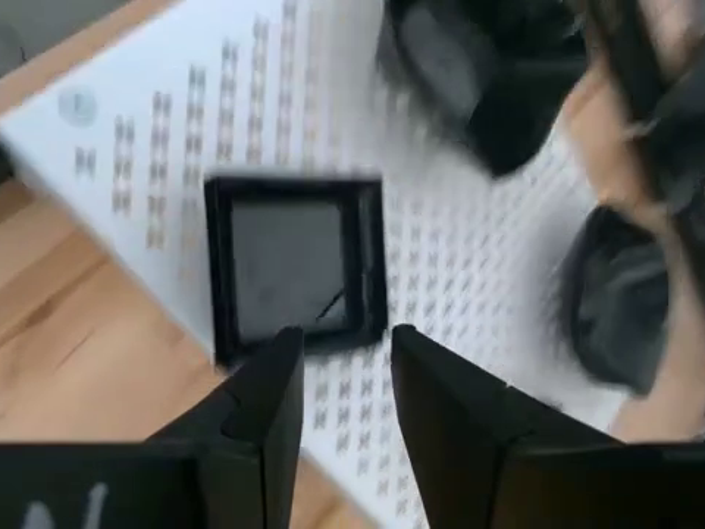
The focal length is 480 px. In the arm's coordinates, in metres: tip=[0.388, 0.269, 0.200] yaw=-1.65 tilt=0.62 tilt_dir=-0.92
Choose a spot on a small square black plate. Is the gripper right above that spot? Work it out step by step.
Small square black plate: at (293, 265)
Where the gripper would land: (167, 316)
Gap right in the picture ~ 0.010 m
Gap up in the picture ~ 0.023 m
Picture right, in the arm's axes = (cos(yaw), sin(yaw)) = (cos(-1.65), sin(-1.65)) = (-0.079, -0.997)
Picture up, in the arm's axes = (-sin(yaw), cos(yaw)) = (0.997, -0.079)
Move = gap right * picture right + gap up * picture up = 0.010 * (-0.079, -0.997) + 0.023 * (0.997, -0.079) = (0.022, -0.012) m
New position = tip + move = (0.388, 0.269) + (0.022, -0.012) = (0.410, 0.257) m
Length of the move = sqrt(0.022**2 + (-0.012)**2) = 0.025 m
Lined up (within 0.02 m)? 0.025 >= 0.02, so no
